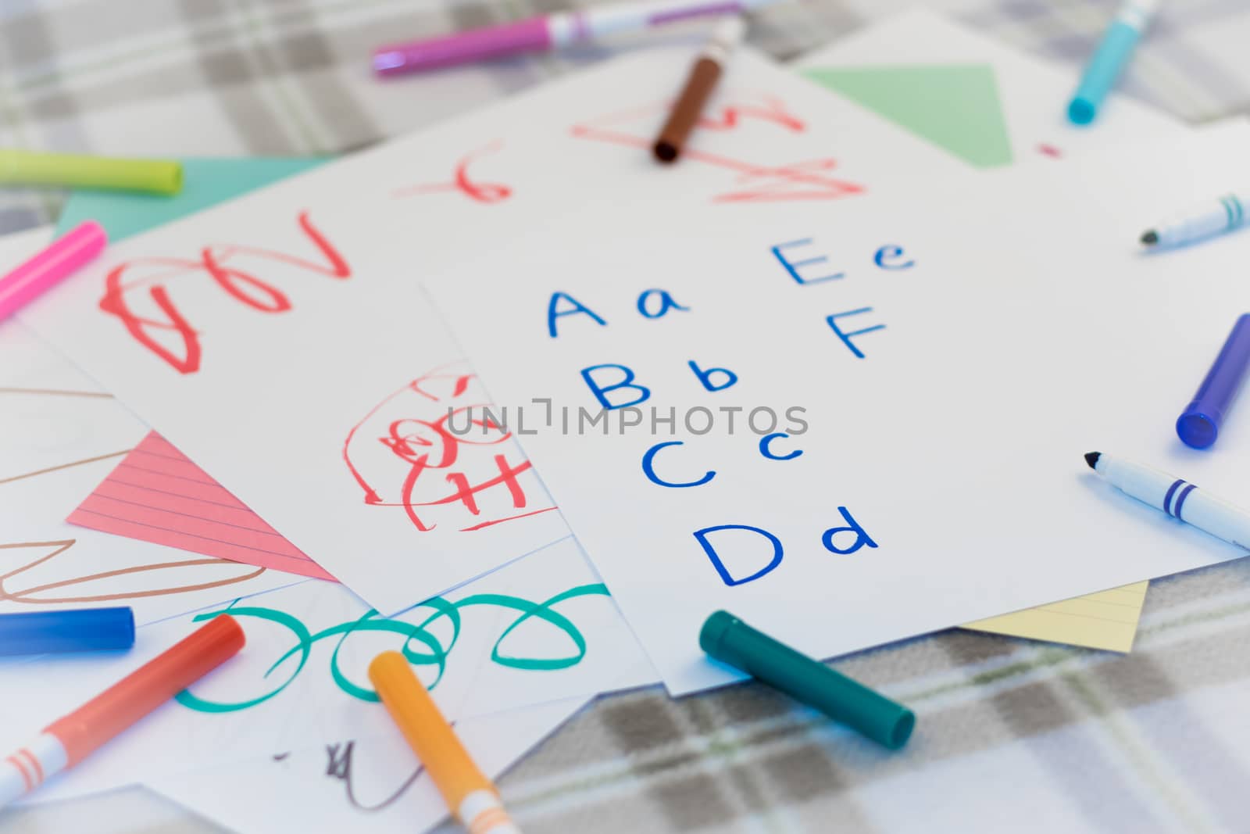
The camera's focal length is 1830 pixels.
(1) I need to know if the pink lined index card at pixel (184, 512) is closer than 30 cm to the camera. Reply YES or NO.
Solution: NO.
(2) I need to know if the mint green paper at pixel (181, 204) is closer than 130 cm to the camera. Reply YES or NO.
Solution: YES.
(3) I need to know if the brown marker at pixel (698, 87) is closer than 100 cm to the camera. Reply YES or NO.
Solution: YES.
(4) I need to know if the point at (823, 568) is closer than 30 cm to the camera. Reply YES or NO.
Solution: NO.
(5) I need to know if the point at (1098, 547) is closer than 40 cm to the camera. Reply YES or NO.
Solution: NO.
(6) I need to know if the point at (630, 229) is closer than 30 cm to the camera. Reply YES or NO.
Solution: NO.
